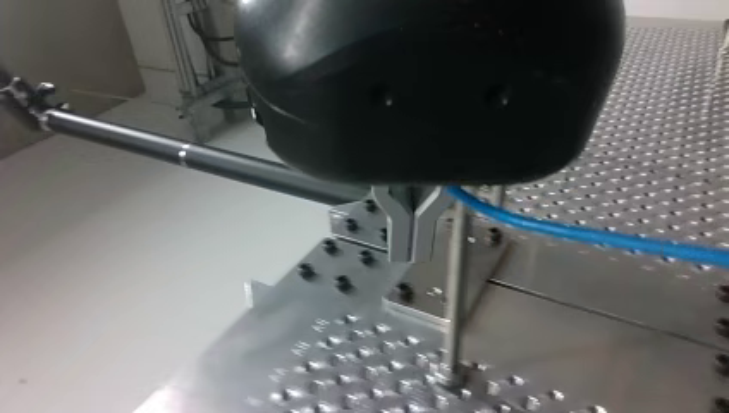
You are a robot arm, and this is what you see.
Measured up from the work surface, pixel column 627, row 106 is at 0.0 inches.
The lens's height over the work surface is 8.9 inches.
